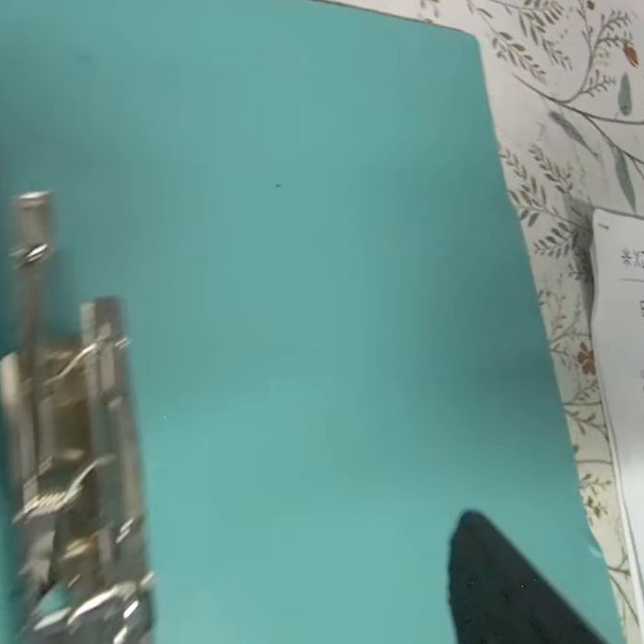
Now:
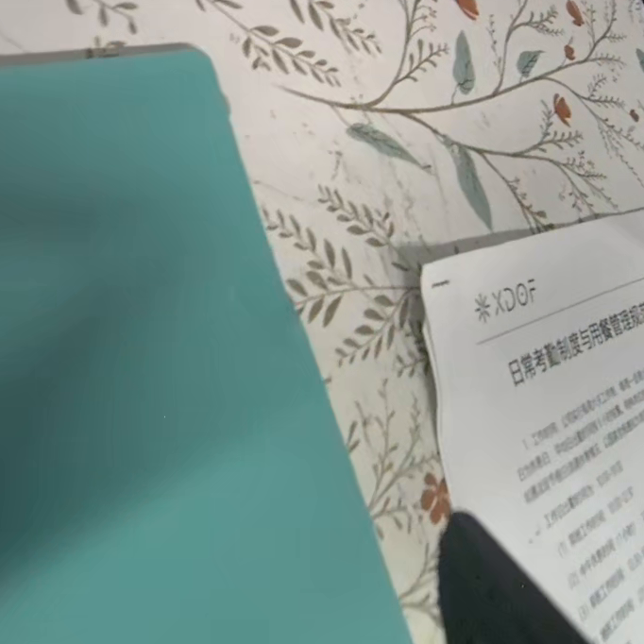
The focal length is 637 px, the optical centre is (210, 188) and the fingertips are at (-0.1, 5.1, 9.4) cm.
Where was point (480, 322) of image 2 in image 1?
[624, 266]
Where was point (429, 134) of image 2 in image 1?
[598, 134]
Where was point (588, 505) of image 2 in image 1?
out of view
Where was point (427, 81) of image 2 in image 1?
[600, 98]
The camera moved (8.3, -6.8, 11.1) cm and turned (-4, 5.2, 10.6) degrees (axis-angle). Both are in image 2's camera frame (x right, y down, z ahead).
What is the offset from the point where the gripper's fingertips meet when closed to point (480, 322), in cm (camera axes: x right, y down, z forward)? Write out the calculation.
Match in image 1: (624, 266)
Lens distortion: small
Corrected for the turn = (624, 266) rotated by (4, -5.2, -10.6) degrees = (548, 151)
Parallax in y = 151 - 322 = -171 px
Pixels from centre = 151 - 188 = -37 px
Depth = (focal length * move down - pixels from centre * move ahead) / parallax = (637 * (-6.8) - (-37) * 11.1) / (-171) = (-4331.6 - (-410.7)) / (-171) = -3920.9 / (-171) = 22.9 cm
Right of the camera: about 9.7 cm
Down from the camera: about 4.5 cm
Offset = (right, down, depth) - fingertips = (9.7, 4.5, 22.9) - (-0.1, 5.1, 9.4) = (9.8, -0.6, 13.5) cm
Between the fingers? no
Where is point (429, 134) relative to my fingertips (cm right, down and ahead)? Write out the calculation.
Match in image 1: (598, 134)
Lens distortion: small
Corrected for the turn = (598, 134) rotated by (4, -5.2, -10.6) degrees = (507, 30)
Parallax in y = 30 - 134 = -104 px
Pixels from centre = 30 - 188 = -158 px
Depth = (focal length * move down - pixels from centre * move ahead) / parallax = (637 * (-6.8) - (-158) * 11.1) / (-104) = (-4331.6 - (-1753.8)) / (-104) = -2577.8 / (-104) = 24.8 cm
Right of the camera = (x - centre x) * depth / focal length = (429 - 210) * 24.8 / 637 = 8.5 cm
Down from the camera = (y - centre y) * depth / focal length = (134 - 188) * 24.8 / 637 = -2.1 cm
Offset = (right, down, depth) - fingertips = (8.5, -2.1, 24.8) - (-0.1, 5.1, 9.4) = (8.6, -7.2, 15.4) cm
Between the fingers? no
